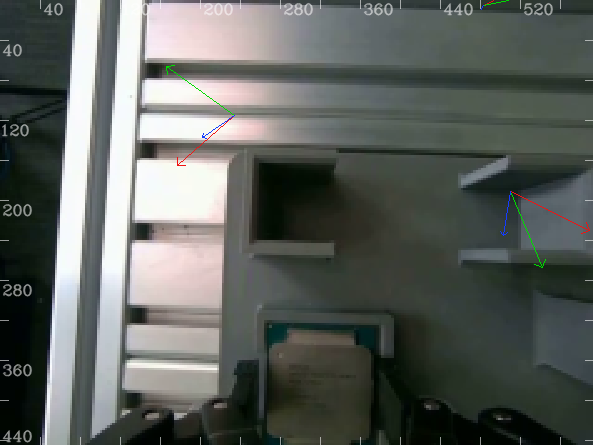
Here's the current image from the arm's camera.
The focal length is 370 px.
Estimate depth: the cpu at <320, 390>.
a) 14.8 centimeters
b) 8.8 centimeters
a)
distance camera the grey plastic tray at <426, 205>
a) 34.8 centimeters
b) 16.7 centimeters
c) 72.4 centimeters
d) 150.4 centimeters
b)
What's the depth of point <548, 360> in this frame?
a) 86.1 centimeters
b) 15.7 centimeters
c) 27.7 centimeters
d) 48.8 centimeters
b)
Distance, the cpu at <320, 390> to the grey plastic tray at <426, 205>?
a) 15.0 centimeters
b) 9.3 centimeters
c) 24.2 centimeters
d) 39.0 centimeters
b)
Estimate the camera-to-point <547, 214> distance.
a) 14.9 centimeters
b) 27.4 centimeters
a)
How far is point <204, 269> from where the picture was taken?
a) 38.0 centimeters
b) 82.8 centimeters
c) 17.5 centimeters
c)
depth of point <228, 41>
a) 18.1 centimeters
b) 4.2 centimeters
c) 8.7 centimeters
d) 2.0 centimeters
a)
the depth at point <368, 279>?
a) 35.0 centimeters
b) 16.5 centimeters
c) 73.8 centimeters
b)
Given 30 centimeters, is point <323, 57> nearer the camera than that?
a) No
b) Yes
b)
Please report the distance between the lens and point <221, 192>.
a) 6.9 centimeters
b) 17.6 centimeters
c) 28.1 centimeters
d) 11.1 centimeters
b)
